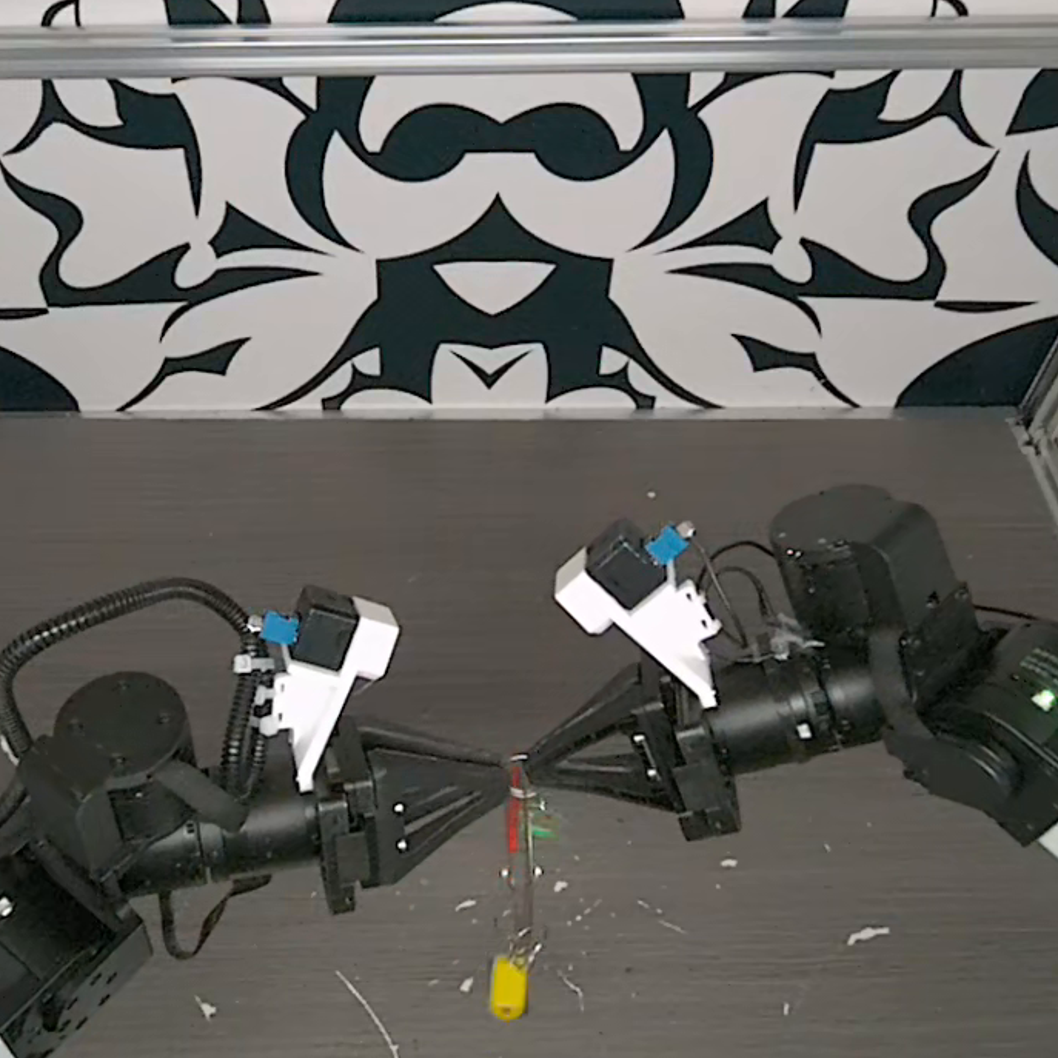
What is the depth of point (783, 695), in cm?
54.7
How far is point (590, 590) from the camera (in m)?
0.55
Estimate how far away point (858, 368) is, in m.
1.24
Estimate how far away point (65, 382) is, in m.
1.25
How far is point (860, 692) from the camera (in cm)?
53.8
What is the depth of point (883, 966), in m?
0.87
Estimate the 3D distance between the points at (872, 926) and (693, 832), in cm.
42.0
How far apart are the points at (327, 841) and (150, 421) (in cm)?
80.4
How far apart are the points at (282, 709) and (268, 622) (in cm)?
4.5
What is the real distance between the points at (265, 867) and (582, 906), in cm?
40.2
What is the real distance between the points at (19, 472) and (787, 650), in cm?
92.3
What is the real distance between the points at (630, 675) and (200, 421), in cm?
76.0
